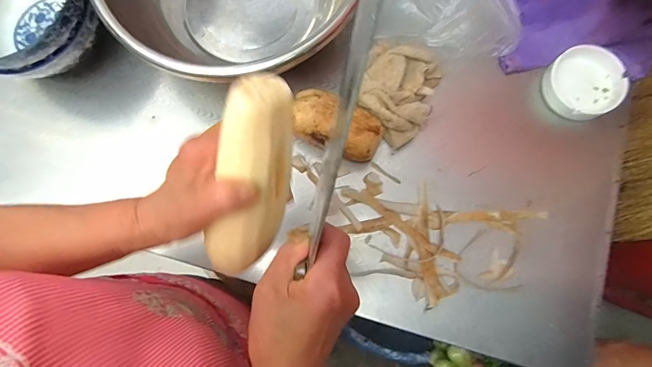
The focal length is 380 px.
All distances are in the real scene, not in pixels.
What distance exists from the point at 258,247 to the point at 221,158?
8.5 cm

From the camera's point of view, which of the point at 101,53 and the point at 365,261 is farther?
the point at 101,53

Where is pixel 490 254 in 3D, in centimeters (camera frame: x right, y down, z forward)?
(22.7, 9.8, 52.2)

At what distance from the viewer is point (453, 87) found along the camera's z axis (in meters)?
0.581

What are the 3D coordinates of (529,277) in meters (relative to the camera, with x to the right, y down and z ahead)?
(0.275, 0.127, 0.511)

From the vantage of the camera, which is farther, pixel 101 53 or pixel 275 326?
pixel 101 53

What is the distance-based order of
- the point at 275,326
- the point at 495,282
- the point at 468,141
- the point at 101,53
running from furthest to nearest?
the point at 101,53
the point at 468,141
the point at 495,282
the point at 275,326

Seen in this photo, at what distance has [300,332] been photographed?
26.3 cm

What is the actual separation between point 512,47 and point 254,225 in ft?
1.559

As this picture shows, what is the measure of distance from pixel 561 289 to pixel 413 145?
27.7 cm

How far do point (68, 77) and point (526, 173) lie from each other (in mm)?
727

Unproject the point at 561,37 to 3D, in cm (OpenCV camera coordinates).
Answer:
(34.8, -21.6, 55.8)

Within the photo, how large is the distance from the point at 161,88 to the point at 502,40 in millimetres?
520

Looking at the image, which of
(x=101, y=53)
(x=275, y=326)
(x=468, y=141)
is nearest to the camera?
(x=275, y=326)

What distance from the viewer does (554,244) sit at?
51.9cm

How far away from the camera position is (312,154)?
21.88 inches

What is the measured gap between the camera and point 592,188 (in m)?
0.537

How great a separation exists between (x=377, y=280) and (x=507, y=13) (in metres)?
0.408

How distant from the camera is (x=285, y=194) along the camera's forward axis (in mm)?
327

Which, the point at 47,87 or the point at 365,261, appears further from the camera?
the point at 47,87

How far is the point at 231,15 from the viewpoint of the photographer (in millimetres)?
610

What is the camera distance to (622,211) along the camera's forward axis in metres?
0.683

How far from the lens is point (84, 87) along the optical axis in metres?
0.610
